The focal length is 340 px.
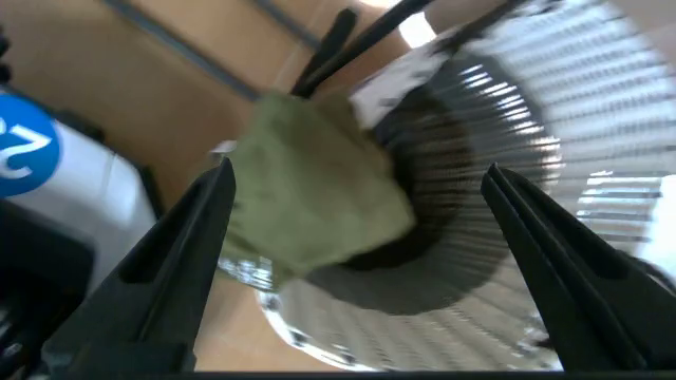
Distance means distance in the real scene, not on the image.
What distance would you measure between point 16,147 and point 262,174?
0.984 feet

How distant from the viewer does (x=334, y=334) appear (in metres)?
0.310

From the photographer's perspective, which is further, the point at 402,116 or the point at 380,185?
the point at 402,116

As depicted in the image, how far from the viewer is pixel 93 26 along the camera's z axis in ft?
1.842

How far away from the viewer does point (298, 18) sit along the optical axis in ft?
2.203

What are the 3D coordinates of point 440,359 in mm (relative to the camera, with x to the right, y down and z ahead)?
(110, 180, 369)

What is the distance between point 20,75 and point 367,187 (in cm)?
63.5

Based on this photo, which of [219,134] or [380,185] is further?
[219,134]

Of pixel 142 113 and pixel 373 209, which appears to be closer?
pixel 373 209

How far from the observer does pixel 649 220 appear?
417 millimetres

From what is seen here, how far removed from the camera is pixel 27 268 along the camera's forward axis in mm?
349

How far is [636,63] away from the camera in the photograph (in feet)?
1.324

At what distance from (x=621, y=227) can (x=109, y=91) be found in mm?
790

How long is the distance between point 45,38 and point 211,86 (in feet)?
0.841

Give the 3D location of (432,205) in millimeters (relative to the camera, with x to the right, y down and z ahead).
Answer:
(192, 28, 705)

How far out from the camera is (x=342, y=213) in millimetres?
220

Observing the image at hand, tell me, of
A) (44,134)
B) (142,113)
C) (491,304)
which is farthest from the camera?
(142,113)

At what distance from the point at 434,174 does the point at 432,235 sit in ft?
0.464

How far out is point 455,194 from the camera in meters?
0.683

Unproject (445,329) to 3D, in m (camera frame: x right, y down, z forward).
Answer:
(0.130, 0.169, 0.420)

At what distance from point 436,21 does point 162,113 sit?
57.3 cm

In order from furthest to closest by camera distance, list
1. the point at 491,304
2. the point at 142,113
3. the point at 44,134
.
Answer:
the point at 142,113 > the point at 491,304 > the point at 44,134

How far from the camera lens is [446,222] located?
0.660 meters
